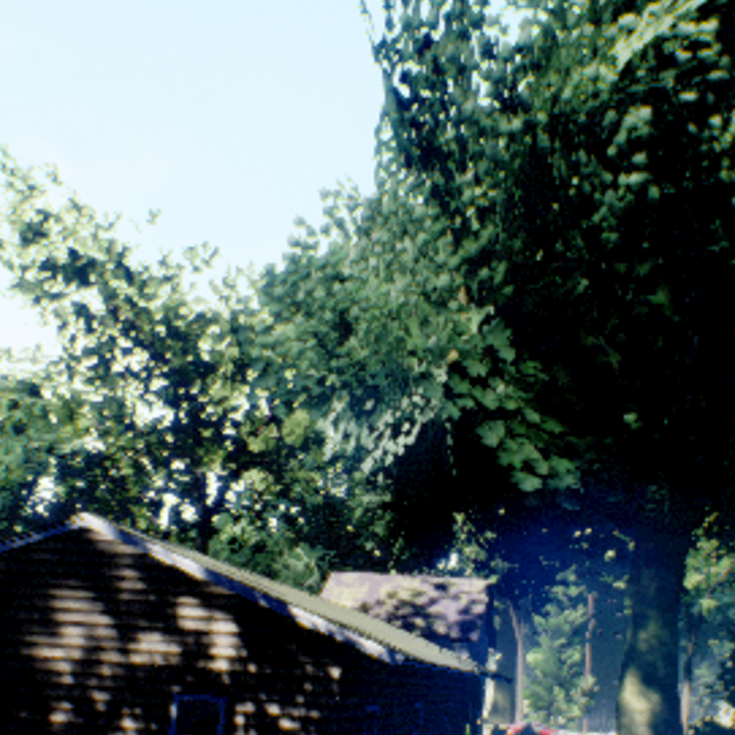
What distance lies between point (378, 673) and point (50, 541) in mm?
7100

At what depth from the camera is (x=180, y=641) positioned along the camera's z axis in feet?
52.3

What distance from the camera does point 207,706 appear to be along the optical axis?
25357mm

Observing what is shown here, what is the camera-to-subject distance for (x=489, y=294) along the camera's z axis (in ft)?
65.3

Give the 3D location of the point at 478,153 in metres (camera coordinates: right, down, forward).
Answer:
(1.92, -3.42, 15.00)

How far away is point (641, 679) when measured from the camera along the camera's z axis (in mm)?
21515

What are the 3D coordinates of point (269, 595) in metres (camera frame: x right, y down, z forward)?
(-1.70, 4.14, 15.22)

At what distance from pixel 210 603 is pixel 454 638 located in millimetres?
38905

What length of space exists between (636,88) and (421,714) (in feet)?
51.9

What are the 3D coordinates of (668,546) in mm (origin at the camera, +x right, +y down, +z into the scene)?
(8295, 4971, 22706)

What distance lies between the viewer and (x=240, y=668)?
50.7ft

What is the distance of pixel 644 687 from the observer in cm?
2139

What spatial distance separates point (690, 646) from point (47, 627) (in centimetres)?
5428

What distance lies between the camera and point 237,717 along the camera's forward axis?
15.1 m

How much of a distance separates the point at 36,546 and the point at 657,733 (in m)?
15.6

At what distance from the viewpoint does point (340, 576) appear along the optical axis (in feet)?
197

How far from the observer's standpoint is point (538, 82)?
54.5 ft

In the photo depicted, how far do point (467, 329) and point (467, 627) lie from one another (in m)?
35.8
